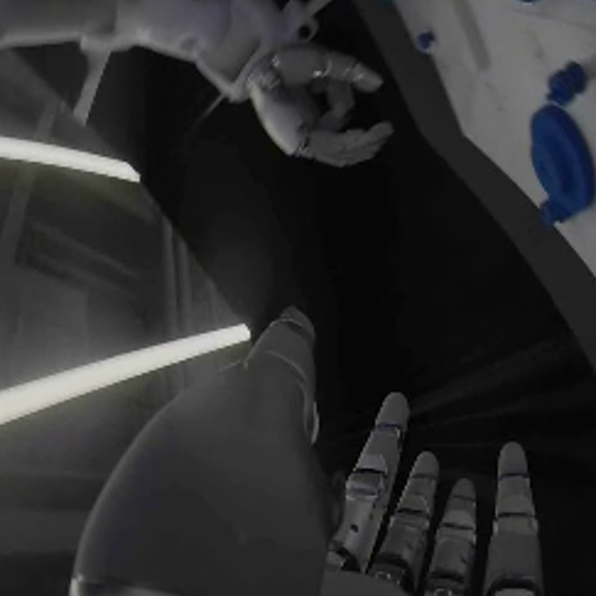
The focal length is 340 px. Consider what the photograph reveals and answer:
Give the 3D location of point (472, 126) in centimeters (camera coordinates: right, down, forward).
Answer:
(20.9, -17.6, 36.5)

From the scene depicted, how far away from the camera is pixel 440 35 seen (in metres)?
0.266

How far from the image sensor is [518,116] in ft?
0.761

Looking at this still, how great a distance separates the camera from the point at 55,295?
1.693m

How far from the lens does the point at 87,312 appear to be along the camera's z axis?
6.164 ft

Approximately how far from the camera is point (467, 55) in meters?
0.239

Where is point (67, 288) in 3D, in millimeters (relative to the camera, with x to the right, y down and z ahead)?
(-1420, -101, 1797)

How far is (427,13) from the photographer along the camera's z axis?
261 mm

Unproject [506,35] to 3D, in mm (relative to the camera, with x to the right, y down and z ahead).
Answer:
(139, -152, 183)

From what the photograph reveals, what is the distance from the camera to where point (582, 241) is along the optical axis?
211 mm

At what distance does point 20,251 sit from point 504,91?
2.176 m

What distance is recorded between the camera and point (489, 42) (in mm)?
213

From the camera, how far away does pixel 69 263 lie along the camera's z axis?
1871 mm
